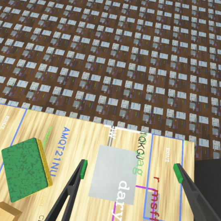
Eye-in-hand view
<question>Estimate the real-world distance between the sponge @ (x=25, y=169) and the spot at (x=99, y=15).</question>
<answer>That's roughly 1.807 m.</answer>
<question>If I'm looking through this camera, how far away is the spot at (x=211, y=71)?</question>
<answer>It's 1.459 m away.</answer>
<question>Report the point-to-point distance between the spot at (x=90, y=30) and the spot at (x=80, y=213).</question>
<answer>It comes to 1.672 m.</answer>
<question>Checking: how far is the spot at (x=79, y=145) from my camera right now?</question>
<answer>About 0.318 m.</answer>
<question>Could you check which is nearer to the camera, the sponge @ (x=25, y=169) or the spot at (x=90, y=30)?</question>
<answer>The sponge @ (x=25, y=169) is closer.</answer>
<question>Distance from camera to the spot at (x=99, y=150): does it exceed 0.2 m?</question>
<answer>yes</answer>
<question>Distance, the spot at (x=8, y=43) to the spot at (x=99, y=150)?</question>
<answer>That's roughly 1.686 m.</answer>
